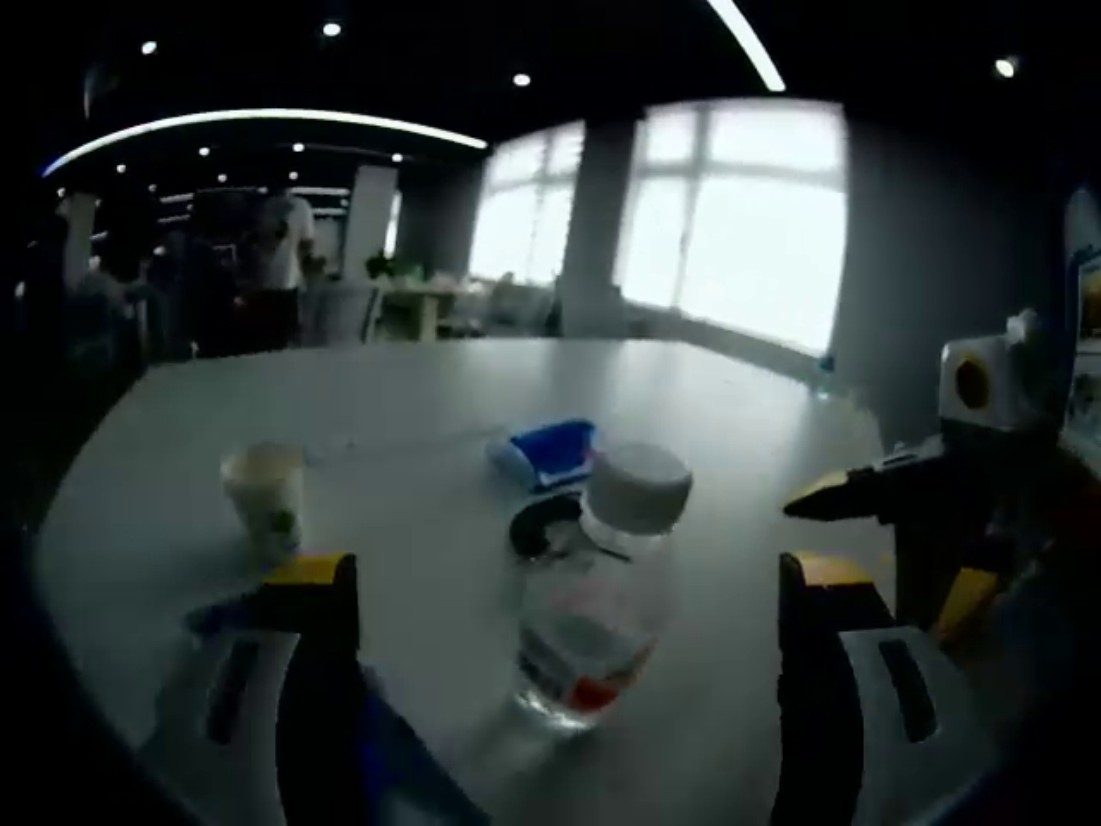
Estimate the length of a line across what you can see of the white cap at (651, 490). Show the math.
True span ~ 3.0 cm
Opposite edges: (589, 480), (687, 497)
Apparent span = sqrt((687 - 589)**2 + (497 - 480)**2) = 99 px
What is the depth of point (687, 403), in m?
0.82
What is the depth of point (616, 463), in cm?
10.2
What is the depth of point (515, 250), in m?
3.64
